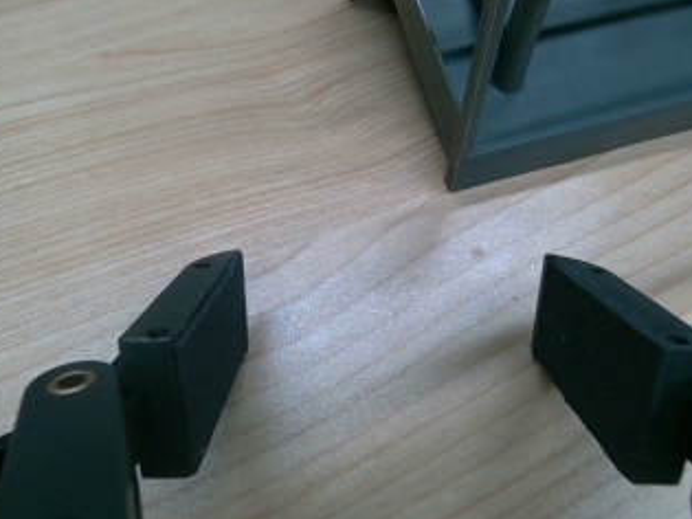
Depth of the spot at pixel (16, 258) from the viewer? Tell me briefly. Estimated at 0.116 m.
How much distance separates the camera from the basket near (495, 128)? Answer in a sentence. It's 0.119 m away.
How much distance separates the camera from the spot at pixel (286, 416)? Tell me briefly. 0.098 m or so.
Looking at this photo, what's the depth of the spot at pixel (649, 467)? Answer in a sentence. The depth is 0.065 m.
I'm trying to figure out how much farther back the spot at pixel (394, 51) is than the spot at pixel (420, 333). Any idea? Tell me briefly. 0.047 m.
